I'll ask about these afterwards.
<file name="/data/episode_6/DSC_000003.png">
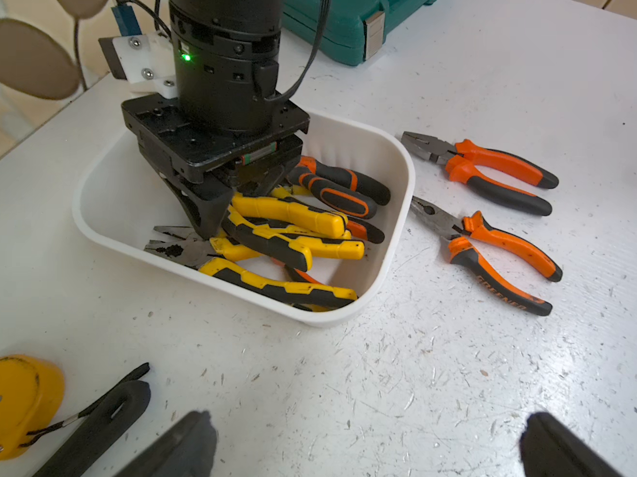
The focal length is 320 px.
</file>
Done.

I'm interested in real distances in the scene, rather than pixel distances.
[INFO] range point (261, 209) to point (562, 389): 274 millimetres
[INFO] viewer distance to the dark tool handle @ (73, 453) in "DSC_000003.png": 242 millimetres
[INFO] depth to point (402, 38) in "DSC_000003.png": 422 millimetres
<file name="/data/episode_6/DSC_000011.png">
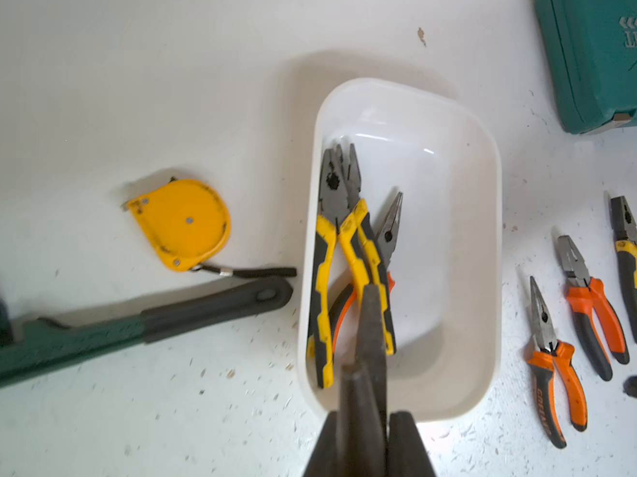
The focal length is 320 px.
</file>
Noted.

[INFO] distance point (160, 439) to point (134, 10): 316 millimetres
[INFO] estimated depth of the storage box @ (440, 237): 313 millimetres
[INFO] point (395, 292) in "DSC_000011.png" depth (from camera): 299 millimetres
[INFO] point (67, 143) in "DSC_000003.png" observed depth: 392 millimetres
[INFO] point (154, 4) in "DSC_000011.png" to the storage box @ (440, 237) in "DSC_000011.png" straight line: 315 millimetres
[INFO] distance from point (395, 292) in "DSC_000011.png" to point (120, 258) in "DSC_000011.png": 223 millimetres
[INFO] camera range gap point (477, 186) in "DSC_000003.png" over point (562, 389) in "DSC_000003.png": 75 millimetres
